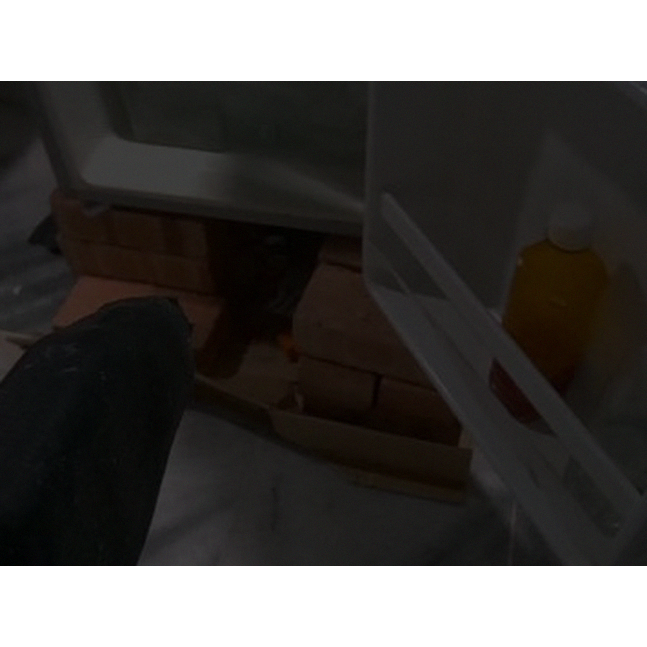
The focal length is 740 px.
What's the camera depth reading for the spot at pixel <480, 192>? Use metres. approx. 0.573 m
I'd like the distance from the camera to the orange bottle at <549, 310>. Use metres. approx. 0.489 m
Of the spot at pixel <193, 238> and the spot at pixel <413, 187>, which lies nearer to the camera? the spot at pixel <413, 187>
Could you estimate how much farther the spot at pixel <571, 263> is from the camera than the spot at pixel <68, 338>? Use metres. approx. 0.387 m
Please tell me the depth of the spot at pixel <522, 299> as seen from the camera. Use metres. approx. 0.504 m
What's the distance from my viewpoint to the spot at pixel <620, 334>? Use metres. approx. 0.465 m
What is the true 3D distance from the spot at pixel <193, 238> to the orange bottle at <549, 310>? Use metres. approx. 0.521 m
